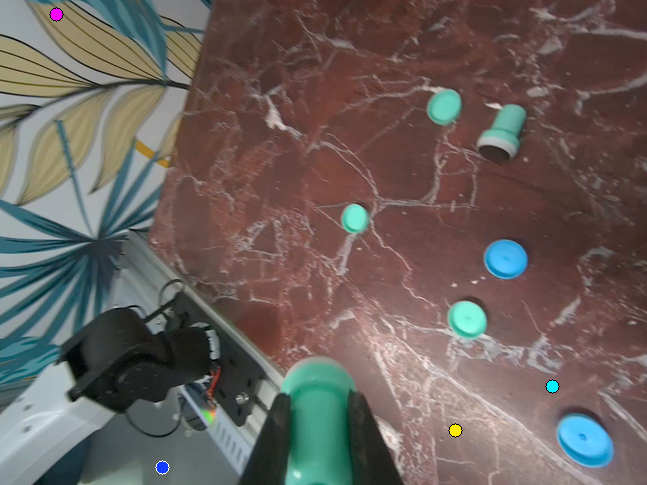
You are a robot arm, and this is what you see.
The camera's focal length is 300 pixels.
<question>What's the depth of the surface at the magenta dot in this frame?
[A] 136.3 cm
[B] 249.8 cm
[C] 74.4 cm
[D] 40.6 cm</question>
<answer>D</answer>
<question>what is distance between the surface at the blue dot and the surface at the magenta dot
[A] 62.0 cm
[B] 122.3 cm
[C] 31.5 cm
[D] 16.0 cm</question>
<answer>A</answer>
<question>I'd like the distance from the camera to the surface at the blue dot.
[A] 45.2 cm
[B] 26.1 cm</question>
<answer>A</answer>
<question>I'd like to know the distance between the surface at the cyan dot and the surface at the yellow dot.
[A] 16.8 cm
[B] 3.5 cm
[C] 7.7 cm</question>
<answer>C</answer>
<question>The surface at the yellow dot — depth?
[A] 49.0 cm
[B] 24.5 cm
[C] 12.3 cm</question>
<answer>B</answer>
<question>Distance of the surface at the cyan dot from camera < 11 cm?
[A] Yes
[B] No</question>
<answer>B</answer>
